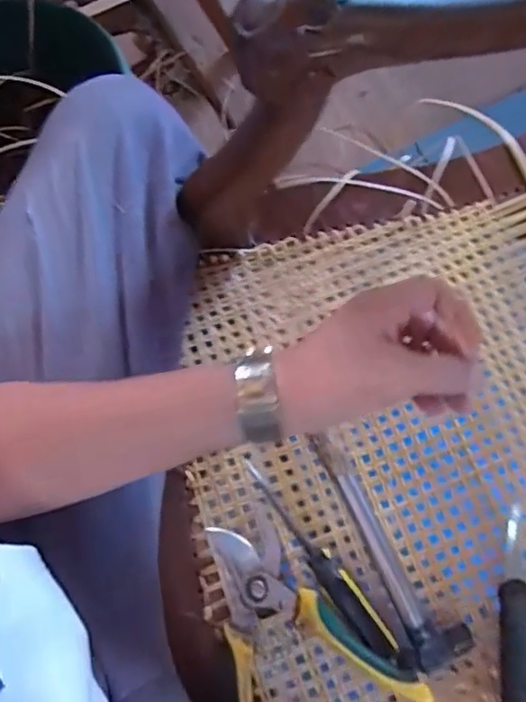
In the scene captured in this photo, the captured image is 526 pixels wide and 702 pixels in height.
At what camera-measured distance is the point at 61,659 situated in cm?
33.3

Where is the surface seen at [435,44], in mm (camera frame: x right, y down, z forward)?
(97, -172, 305)

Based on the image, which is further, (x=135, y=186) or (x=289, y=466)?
(x=289, y=466)

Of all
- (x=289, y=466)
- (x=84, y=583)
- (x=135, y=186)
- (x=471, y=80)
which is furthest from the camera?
(x=471, y=80)

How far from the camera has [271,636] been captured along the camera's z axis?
0.46 metres

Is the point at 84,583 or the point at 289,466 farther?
the point at 289,466

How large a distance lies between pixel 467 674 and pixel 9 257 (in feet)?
1.51

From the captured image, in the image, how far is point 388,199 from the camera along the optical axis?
520 millimetres

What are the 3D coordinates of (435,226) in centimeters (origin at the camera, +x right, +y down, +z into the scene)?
(16.1, -11.6, 52.4)

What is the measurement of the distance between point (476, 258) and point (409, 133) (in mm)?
737

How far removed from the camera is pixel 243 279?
1.696 ft

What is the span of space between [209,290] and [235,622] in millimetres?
264

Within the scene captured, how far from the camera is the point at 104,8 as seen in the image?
1123 mm

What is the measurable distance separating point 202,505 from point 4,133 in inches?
20.06

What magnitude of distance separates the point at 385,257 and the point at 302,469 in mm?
201

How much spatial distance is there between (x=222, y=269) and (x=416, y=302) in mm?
208

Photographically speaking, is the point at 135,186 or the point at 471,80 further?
the point at 471,80

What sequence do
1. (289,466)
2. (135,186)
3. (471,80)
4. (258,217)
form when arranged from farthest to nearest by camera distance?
(471,80) → (258,217) → (289,466) → (135,186)

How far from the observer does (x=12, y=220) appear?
42.2cm

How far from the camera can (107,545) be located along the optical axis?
40.5 cm

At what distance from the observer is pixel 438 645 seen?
1.452 feet

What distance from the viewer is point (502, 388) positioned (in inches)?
19.36

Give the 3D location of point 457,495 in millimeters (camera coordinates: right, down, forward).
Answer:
(158, 116, 478)
